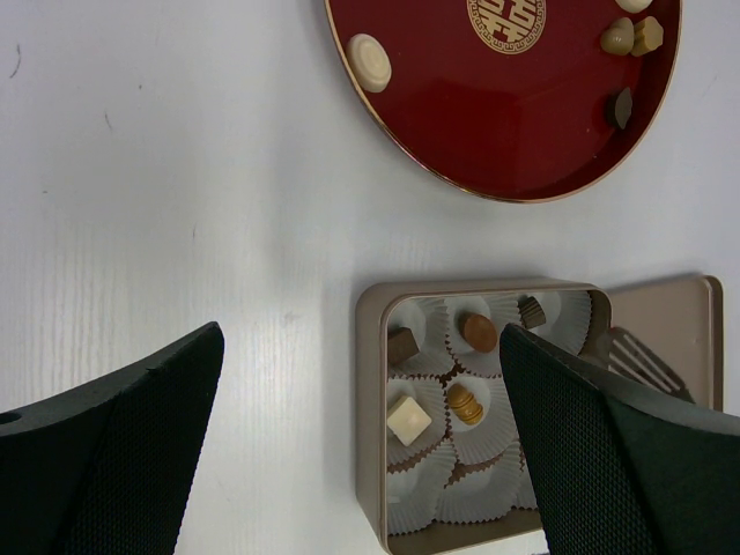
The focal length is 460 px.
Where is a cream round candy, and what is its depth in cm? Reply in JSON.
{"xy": [365, 52], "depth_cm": 30.0}
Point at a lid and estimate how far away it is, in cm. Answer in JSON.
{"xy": [674, 315], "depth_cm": 43.1}
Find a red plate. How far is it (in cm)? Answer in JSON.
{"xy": [510, 126], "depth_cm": 35.3}
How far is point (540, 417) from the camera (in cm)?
11.6
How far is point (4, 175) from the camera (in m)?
0.257
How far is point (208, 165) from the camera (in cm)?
29.1
